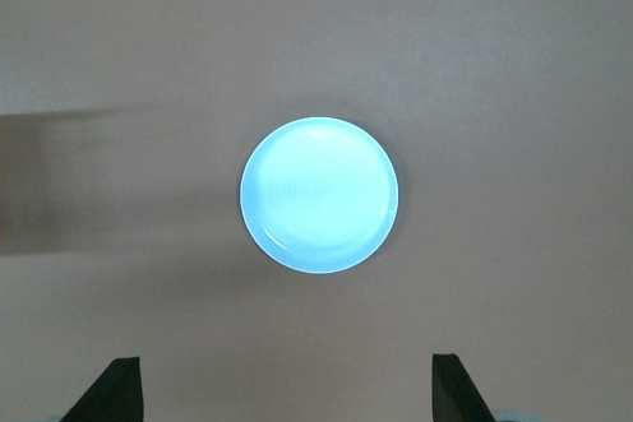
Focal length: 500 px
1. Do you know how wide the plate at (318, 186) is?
Approx. 18.6 centimeters
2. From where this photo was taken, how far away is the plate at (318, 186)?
Approx. 59.3 centimeters
